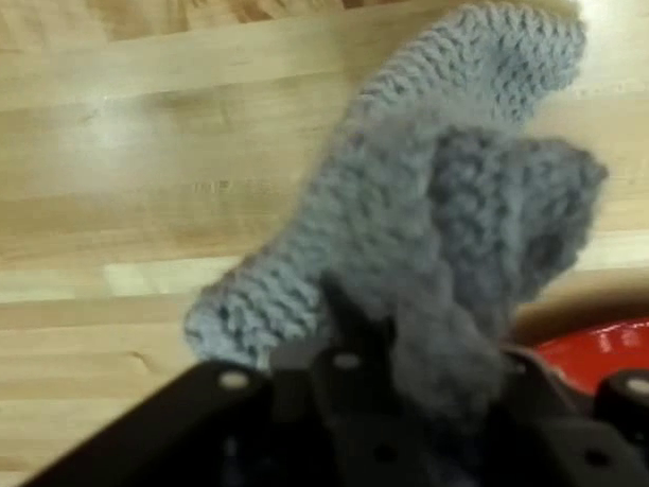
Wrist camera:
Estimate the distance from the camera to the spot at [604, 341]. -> Approximately 39.8 cm.
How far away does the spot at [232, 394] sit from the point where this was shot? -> Approximately 11.3 cm.
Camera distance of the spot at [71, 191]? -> Approximately 36.8 cm.
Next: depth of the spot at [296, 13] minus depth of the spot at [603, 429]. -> Approximately 18.6 cm.
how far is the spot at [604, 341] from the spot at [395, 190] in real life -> Approximately 29.6 cm.
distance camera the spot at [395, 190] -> Approximately 13.6 cm.
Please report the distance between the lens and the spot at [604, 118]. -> Approximately 32.4 cm.
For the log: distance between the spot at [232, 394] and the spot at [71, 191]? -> Approximately 28.2 cm.
